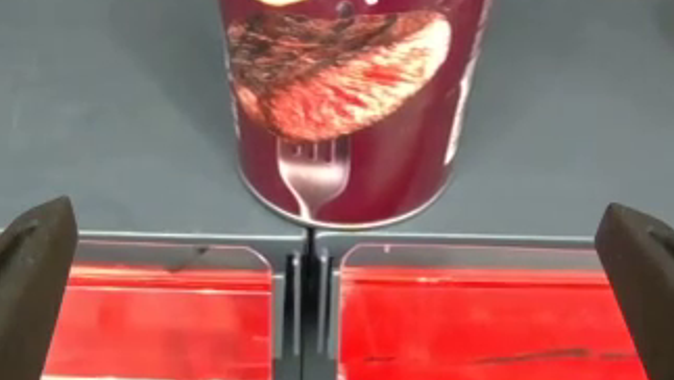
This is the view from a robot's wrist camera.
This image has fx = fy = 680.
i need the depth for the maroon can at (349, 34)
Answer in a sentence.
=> It's about 152 millimetres away.
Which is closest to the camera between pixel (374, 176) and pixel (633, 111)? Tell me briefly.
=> Pixel (374, 176), I think.
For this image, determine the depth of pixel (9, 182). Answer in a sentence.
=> The depth is 201 millimetres.
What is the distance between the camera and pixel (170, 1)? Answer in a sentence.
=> I'd say 271 millimetres.
